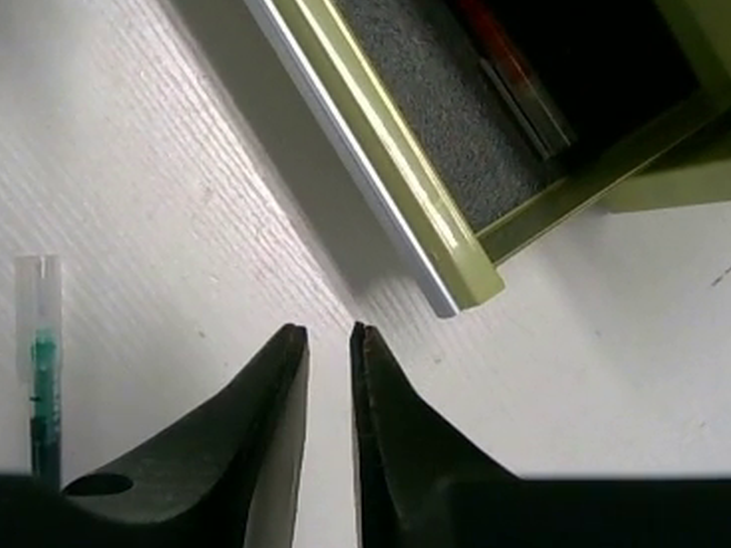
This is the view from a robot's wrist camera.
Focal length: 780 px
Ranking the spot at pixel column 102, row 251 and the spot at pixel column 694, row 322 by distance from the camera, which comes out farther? the spot at pixel column 694, row 322
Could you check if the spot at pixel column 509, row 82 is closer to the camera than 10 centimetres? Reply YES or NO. NO
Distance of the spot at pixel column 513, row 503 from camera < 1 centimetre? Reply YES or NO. NO
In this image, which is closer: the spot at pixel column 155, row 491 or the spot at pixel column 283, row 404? the spot at pixel column 155, row 491
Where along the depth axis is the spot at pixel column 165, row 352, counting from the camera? 28.3 centimetres
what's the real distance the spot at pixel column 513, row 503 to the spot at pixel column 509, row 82 26.4 centimetres
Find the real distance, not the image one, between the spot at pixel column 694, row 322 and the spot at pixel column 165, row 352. 21.6 centimetres
